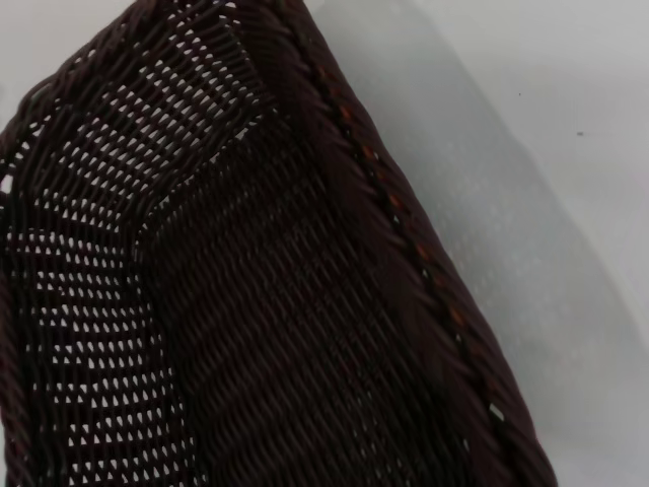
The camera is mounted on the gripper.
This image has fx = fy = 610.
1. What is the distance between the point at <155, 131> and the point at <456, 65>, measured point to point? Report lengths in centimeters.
17.0 centimeters
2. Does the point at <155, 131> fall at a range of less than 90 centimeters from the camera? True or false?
true
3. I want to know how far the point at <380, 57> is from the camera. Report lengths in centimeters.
33.8 centimeters
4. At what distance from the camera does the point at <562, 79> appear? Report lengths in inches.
11.2 inches
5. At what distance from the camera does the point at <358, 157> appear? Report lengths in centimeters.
22.7 centimeters
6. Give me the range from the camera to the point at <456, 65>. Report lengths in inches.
12.3 inches
